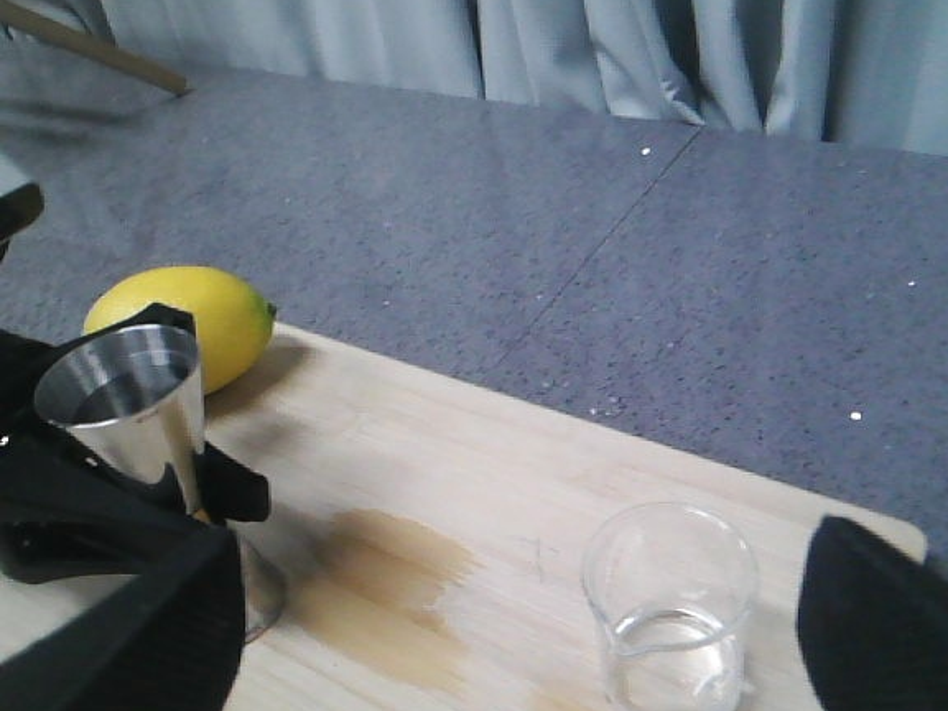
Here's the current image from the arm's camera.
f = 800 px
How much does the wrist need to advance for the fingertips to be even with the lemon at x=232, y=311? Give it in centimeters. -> Roughly 27.1 cm
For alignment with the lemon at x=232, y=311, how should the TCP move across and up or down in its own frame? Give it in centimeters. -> Left by 13.9 cm, then down by 4.2 cm
